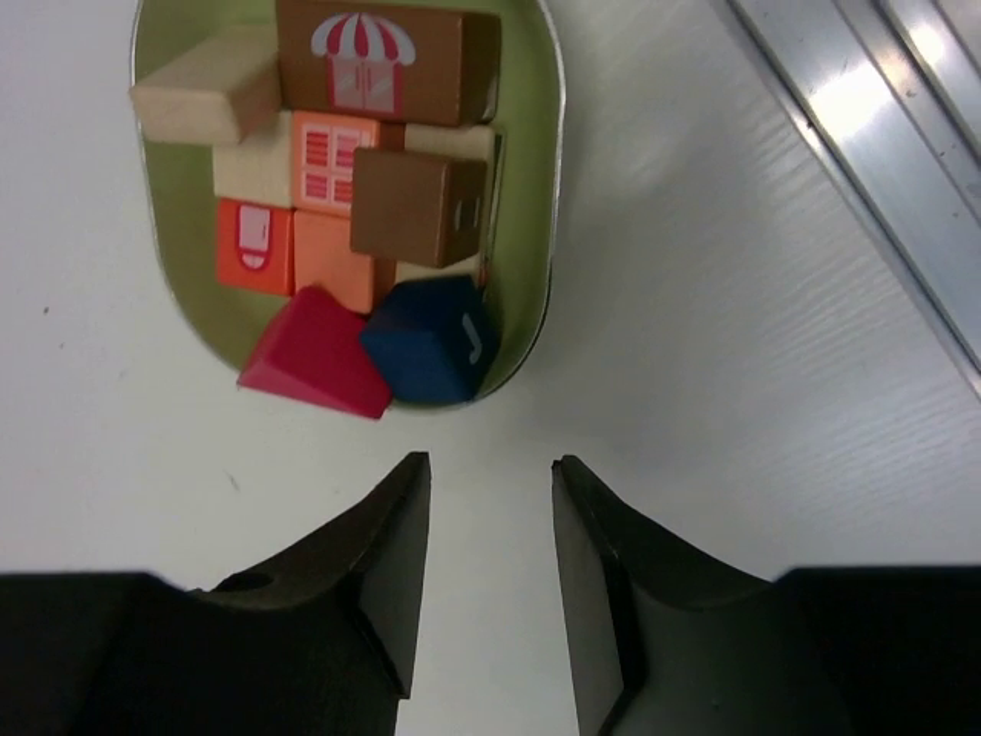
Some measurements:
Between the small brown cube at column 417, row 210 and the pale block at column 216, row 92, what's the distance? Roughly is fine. around 0.06 m
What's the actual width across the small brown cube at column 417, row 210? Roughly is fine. around 0.04 m
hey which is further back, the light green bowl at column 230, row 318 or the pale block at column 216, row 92 the light green bowl
